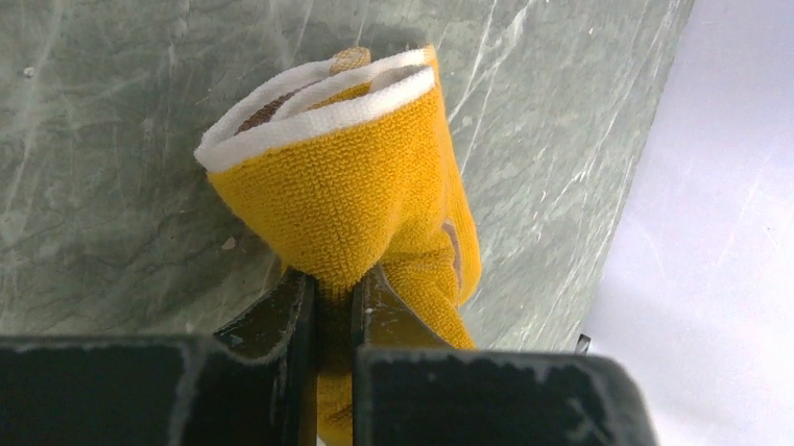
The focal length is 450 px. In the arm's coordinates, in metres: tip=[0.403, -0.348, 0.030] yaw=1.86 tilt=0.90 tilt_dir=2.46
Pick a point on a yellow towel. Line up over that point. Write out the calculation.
Yellow towel: pixel (325, 156)
Where the gripper would land: (299, 231)
Offset right in the image ≈ -0.023 m (measured parallel to the ground, though from here the point appears right of the landing spot)
Offset up in the image ≈ 0.043 m
Image right, in the arm's axes = (cos(yaw), sin(yaw)) = (cos(1.86), sin(1.86)) = (-0.285, 0.958)
Image up, in the arm's axes = (-sin(yaw), cos(yaw)) = (-0.958, -0.285)
Move = offset right × image right + offset up × image up = -0.023 × (-0.285, 0.958) + 0.043 × (-0.958, -0.285) = (-0.035, -0.034) m
New position = tip + move = (0.403, -0.348) + (-0.035, -0.034) = (0.368, -0.382) m
Distance to move = √((-0.035)² + (-0.034)²) = 0.049 m
Lined up to begin with (within 0.02 m)? 0.049 ≥ 0.02, so no
